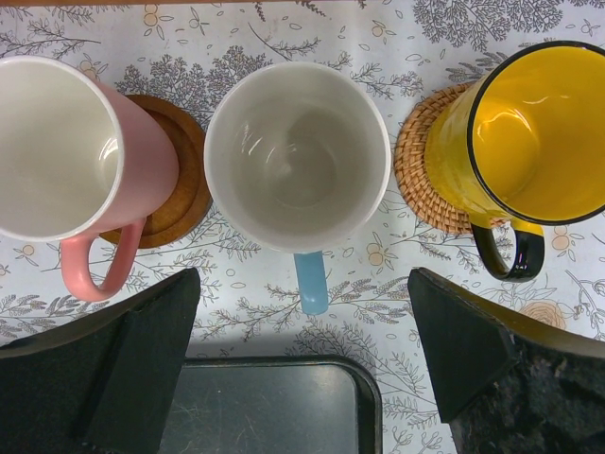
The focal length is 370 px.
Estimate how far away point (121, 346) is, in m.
0.09
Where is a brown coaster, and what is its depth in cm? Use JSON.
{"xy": [181, 181], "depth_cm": 26.3}
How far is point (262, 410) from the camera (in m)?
0.29
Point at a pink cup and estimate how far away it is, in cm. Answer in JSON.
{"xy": [57, 142], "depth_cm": 20.9}
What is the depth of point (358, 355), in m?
0.28
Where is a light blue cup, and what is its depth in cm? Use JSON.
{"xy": [298, 156], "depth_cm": 26.1}
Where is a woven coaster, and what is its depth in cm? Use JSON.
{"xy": [416, 170], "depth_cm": 26.3}
